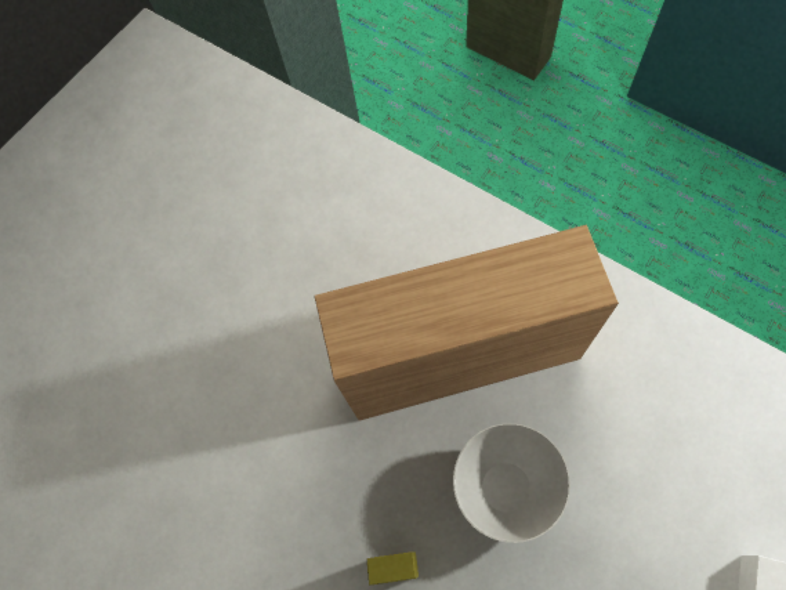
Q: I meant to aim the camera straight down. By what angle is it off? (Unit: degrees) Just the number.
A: 23
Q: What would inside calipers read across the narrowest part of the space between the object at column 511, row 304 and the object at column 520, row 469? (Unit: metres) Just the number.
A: 0.053
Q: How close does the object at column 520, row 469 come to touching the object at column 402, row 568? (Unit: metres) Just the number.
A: 0.056
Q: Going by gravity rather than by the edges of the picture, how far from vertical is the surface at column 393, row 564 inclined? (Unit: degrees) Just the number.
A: 90
